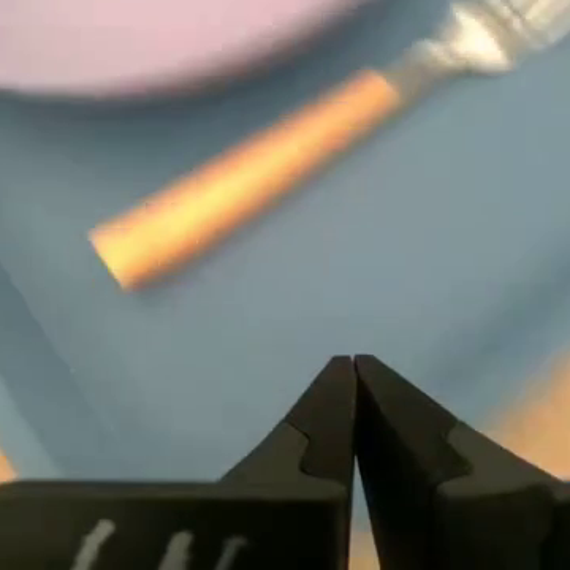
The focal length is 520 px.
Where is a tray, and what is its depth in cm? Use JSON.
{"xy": [482, 231], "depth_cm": 16.4}
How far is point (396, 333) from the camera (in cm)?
15.9
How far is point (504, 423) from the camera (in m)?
0.15
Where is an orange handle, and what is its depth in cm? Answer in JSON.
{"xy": [165, 230], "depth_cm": 16.6}
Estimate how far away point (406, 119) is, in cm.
17.5
